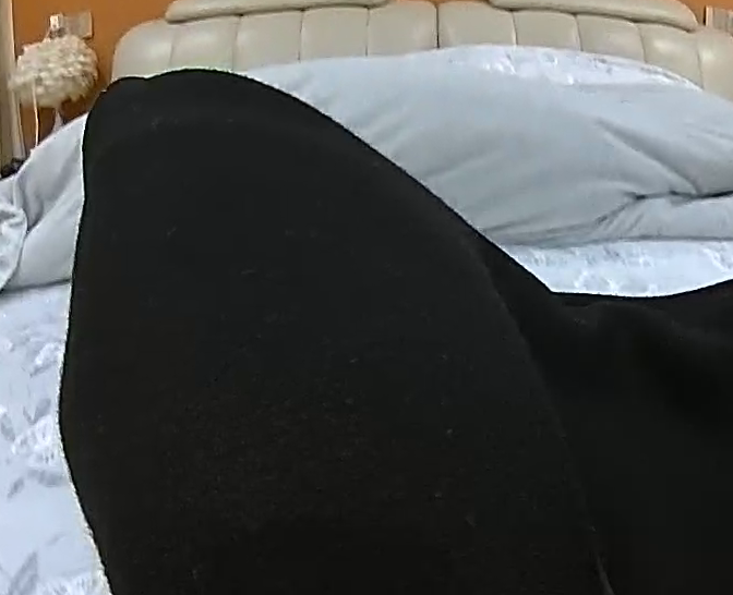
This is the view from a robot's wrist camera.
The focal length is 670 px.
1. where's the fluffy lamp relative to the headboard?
The fluffy lamp is next to the headboard, on its left.
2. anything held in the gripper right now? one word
Nothing
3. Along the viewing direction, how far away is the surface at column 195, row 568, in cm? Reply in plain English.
7.3 cm, roughly.
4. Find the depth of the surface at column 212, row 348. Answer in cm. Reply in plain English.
9.1 cm or so.
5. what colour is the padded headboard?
Cream / beige
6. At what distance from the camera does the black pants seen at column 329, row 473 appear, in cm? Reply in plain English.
It's roughly 8.0 cm from the lens.
